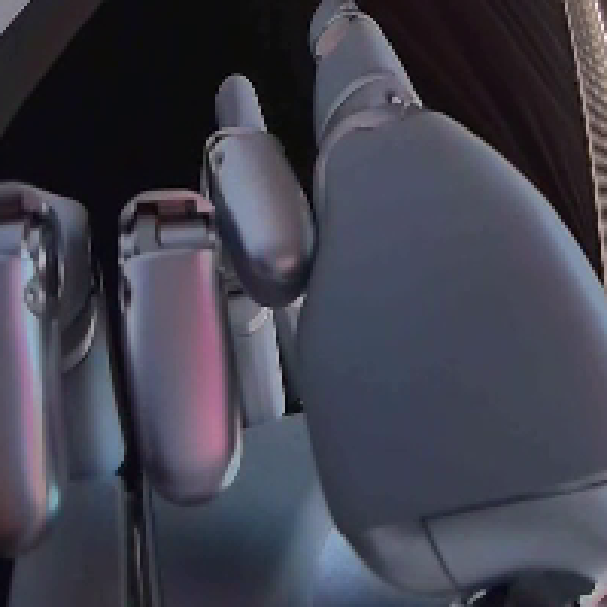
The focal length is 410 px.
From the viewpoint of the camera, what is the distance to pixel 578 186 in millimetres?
1388

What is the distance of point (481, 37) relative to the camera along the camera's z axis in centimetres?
121.8

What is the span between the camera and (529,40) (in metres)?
1.469

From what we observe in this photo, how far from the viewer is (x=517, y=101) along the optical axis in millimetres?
1253

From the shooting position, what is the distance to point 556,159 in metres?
1.327

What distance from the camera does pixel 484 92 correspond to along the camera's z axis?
44.95 inches

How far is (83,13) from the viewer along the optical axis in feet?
1.015

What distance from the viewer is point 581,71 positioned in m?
1.701
